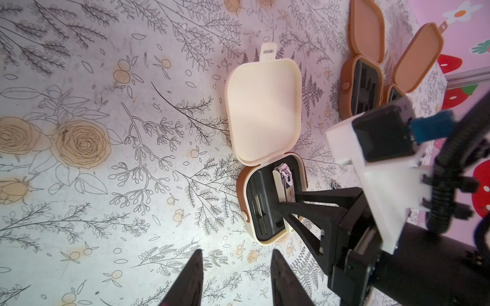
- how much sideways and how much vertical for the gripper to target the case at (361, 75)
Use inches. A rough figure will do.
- 8 in right, then 3 in up
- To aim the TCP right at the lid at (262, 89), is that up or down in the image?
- up
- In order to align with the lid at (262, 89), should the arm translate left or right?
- right
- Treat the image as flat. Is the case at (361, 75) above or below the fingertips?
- above
